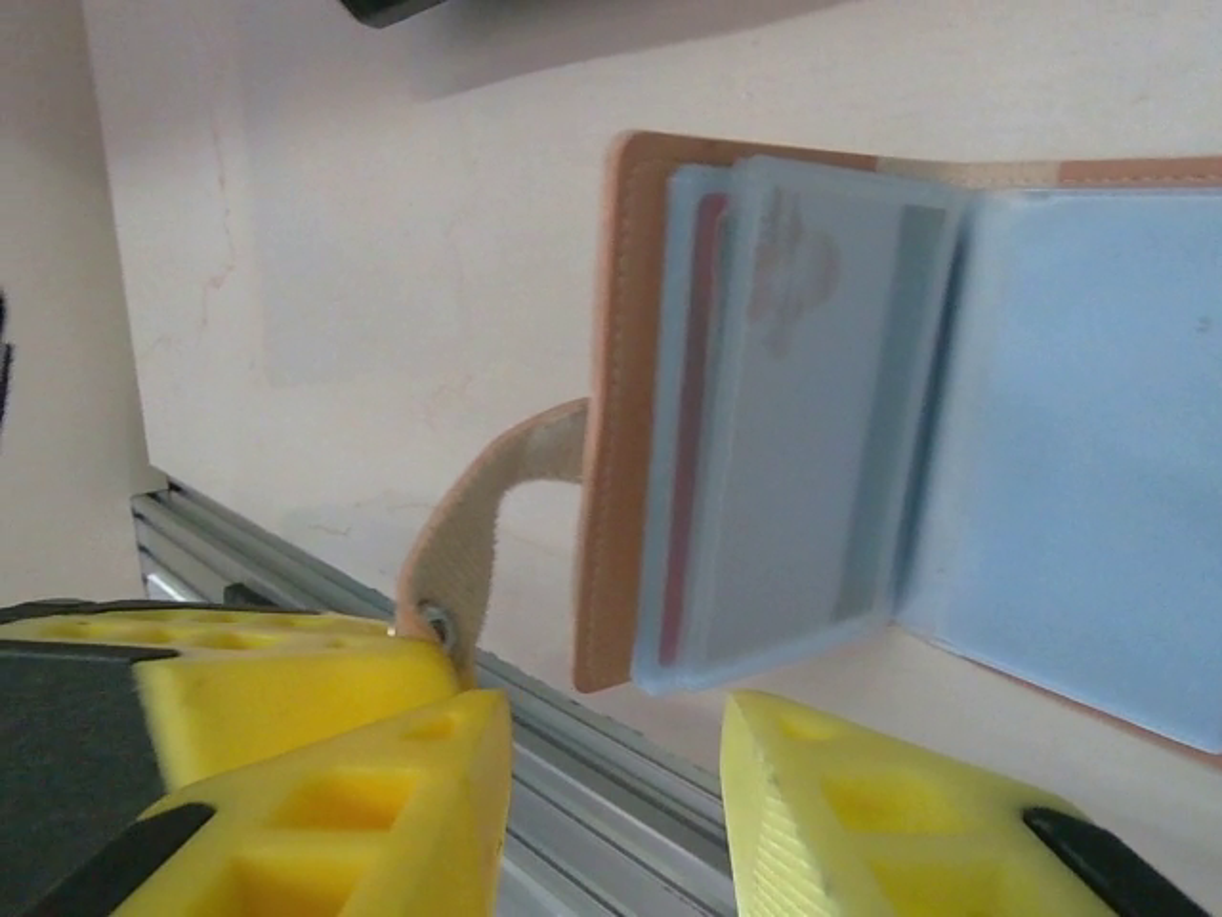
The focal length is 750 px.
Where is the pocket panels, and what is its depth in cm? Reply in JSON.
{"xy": [802, 423], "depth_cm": 13.9}
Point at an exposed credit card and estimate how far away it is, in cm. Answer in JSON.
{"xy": [697, 383], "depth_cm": 12.3}
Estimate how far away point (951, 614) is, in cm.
16.8
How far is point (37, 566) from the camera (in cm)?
58.7
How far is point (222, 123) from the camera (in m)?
0.387
